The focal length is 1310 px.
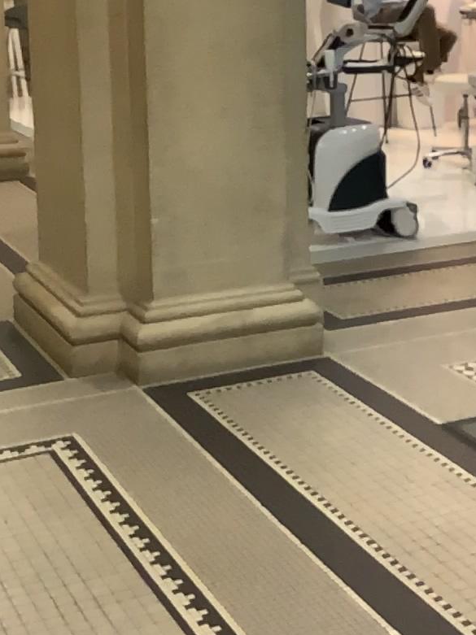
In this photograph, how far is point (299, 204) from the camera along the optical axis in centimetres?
480

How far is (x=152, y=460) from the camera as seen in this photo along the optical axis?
12.9ft

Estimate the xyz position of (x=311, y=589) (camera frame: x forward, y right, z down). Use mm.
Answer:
(3185, 175, 633)

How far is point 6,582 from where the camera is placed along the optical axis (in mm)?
3271

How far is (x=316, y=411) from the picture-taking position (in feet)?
13.9

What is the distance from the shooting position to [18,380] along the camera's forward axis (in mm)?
4601

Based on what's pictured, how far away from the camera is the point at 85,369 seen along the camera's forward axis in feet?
15.3

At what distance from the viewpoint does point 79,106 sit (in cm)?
471

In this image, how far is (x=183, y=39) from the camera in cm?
443

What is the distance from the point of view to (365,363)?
4.66m

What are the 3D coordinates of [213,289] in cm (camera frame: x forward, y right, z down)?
(474, -9, -10)

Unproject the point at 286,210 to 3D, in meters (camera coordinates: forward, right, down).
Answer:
(4.76, 0.18, -0.39)
